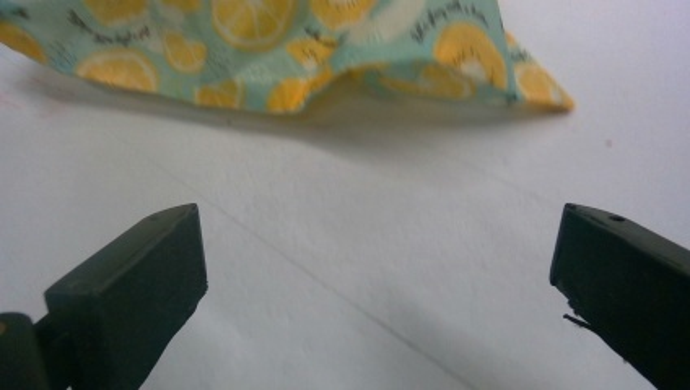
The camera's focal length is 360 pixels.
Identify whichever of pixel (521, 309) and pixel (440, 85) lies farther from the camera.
pixel (440, 85)
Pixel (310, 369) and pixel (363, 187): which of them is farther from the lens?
pixel (363, 187)
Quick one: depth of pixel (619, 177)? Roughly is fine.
17 centimetres
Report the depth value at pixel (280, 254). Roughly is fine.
16 centimetres
